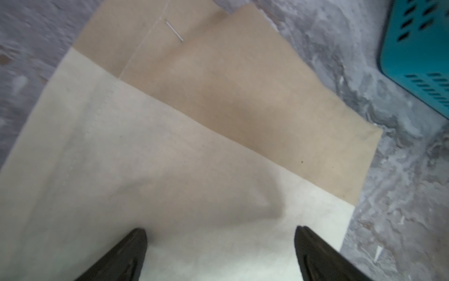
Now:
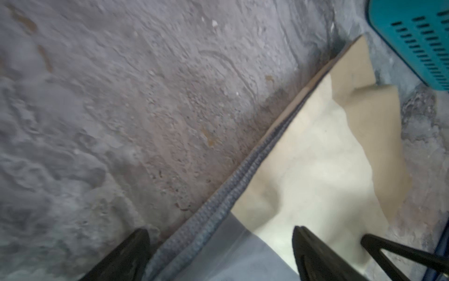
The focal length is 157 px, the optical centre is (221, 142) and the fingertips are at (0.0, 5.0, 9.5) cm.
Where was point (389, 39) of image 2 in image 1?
[405, 86]
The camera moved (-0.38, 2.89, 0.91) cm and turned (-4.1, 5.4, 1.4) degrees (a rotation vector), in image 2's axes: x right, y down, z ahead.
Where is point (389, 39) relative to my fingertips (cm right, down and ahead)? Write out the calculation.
Match in image 1: (405, 86)
Lens distortion: small, but non-square pixels can throw off triangulation
Depth by eye ≈ 15.6 cm
Right of the camera ≈ 16.7 cm
Down from the camera ≈ -9.6 cm
Offset = (right, down, depth) - fingertips = (16.7, -9.6, 15.6) - (0.0, 5.0, 9.5) = (16.7, -14.6, 6.1) cm
Between the fingers? no
